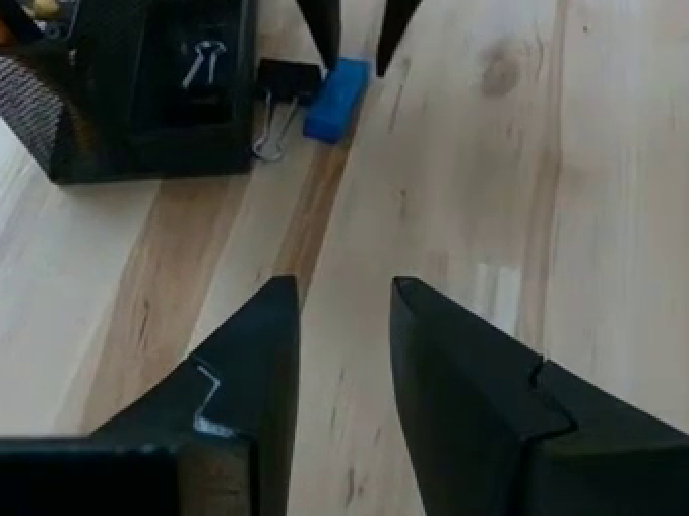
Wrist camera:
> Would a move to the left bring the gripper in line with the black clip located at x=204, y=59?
yep
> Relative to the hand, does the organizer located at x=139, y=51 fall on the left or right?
left
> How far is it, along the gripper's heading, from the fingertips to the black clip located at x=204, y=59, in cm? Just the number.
26.0
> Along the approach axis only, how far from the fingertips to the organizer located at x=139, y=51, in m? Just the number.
0.248
